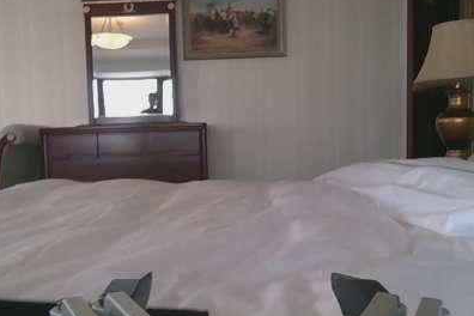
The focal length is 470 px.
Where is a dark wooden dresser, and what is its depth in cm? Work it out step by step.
Pixel: (160, 151)
Edge pixels: (43, 152), (206, 152)
Size in pixels = 206 - 43 = 163 px
True size ~ 113.8 cm
Distance from the camera = focal length * true size / size in pixels = 470 * 113.8 / 163 = 328.1 cm
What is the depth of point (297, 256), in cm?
65.4
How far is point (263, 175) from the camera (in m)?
3.771
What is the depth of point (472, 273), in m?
0.529
